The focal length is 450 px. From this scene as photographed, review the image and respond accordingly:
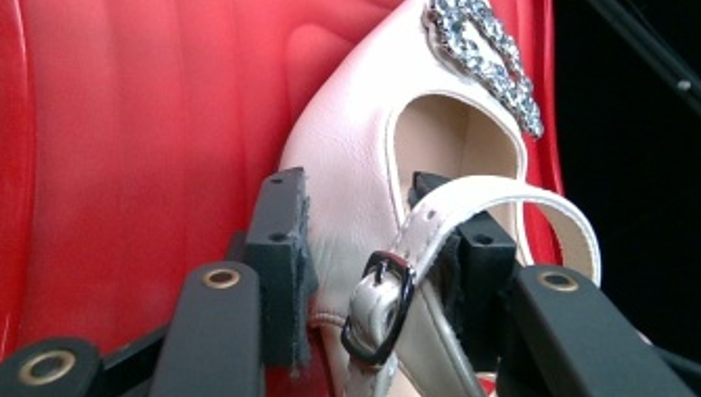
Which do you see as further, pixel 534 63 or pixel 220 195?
pixel 534 63

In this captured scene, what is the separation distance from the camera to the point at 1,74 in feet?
0.288

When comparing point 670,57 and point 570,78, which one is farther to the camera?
point 570,78

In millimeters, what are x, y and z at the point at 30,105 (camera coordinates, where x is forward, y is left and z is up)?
(91, 69, 20)

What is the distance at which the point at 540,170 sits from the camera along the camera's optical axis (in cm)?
27.1

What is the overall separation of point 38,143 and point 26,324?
0.042 meters

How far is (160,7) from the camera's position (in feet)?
0.400

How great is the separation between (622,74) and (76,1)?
1249mm

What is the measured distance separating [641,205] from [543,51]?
1.015 m

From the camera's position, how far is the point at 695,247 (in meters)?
1.042

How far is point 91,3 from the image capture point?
10.8 cm

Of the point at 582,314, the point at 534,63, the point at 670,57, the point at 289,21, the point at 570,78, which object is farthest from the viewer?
the point at 570,78

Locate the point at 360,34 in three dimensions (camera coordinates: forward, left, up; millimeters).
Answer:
(181, -4, 65)

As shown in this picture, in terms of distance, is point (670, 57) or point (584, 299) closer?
point (584, 299)

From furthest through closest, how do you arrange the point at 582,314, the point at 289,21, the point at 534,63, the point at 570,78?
1. the point at 570,78
2. the point at 534,63
3. the point at 289,21
4. the point at 582,314

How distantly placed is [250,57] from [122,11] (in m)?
0.041

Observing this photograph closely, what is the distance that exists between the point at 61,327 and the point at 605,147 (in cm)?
126.7

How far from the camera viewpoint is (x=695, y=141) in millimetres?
1023

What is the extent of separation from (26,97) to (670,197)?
4.097 feet

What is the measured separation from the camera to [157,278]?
119 mm

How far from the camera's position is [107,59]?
11.1cm

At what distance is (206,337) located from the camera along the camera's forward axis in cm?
6.0

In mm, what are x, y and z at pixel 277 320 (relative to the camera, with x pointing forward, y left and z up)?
(82, 13, -22)
